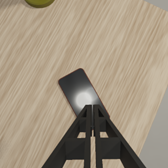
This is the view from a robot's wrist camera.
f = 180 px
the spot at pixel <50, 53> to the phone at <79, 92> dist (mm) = 122
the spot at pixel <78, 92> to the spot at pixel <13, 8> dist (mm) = 271
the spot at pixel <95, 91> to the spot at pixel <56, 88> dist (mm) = 95
